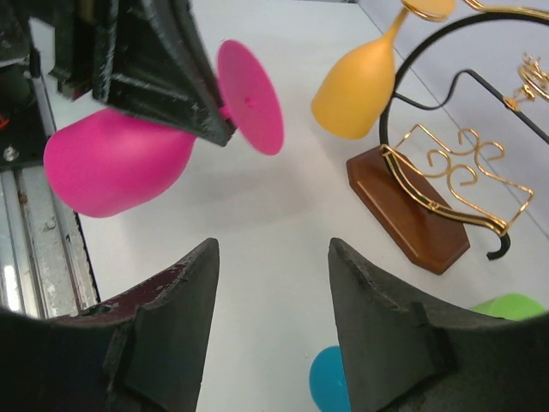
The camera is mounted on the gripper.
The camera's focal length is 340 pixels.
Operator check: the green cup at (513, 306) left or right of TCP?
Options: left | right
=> right
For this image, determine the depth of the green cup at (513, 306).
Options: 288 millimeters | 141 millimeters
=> 288 millimeters
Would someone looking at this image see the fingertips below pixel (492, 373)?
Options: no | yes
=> no
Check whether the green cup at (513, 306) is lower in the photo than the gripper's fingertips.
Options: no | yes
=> yes
